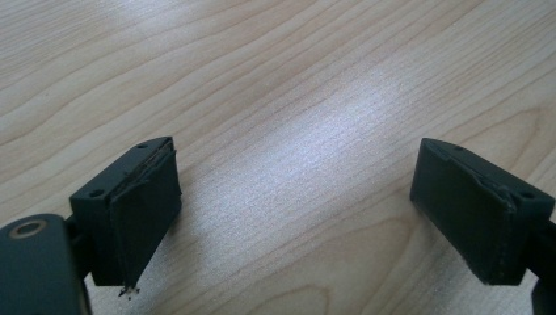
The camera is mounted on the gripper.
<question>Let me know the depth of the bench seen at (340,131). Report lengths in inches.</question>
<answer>I'd estimate 4.5 inches.</answer>
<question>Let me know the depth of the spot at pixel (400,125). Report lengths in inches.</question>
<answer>I'd estimate 4.6 inches.</answer>
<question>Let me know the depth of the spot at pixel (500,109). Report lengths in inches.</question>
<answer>I'd estimate 4.8 inches.</answer>
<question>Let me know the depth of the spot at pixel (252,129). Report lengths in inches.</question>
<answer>I'd estimate 4.5 inches.</answer>
